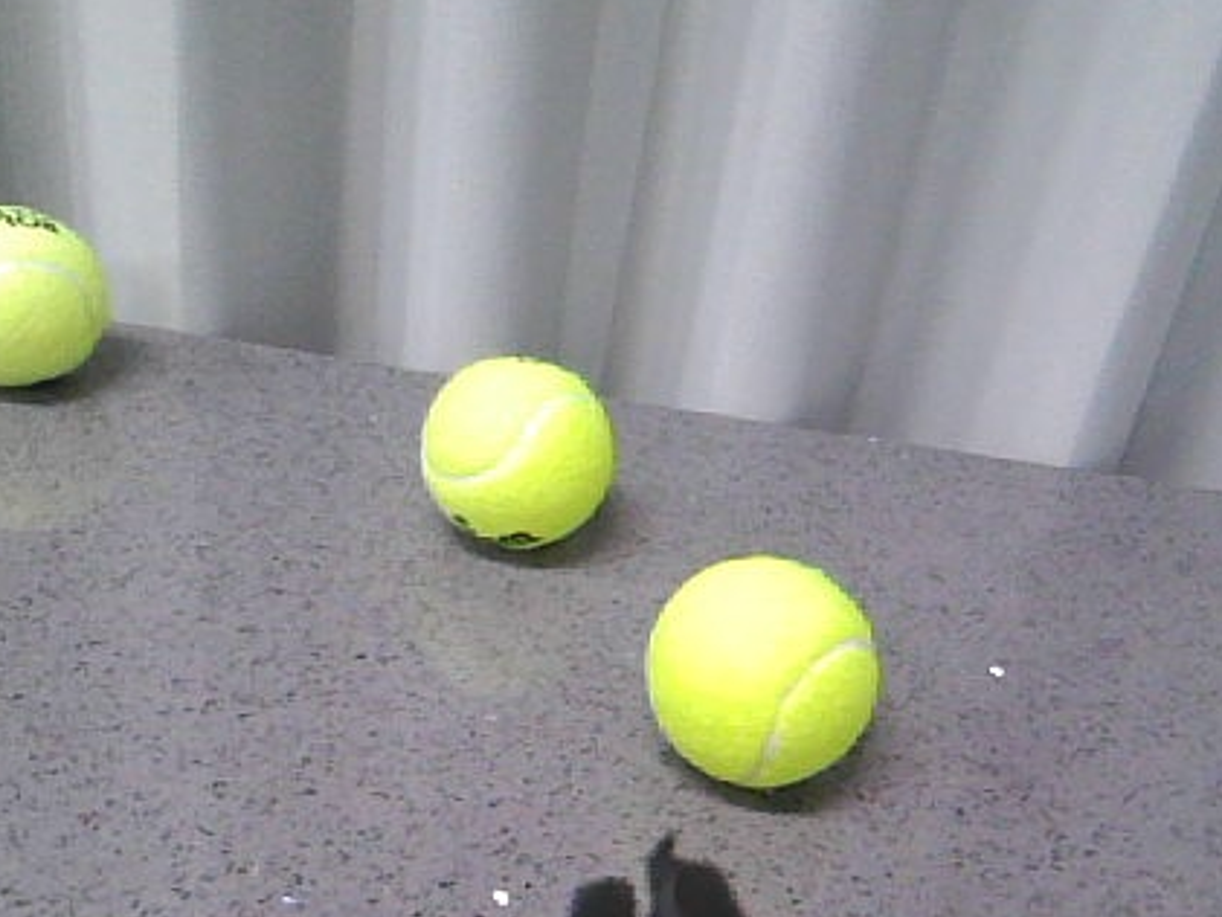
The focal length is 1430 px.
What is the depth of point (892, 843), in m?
0.411
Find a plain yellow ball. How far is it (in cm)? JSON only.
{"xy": [761, 648], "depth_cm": 38.8}
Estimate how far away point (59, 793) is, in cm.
38.0
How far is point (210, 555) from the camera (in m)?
0.482
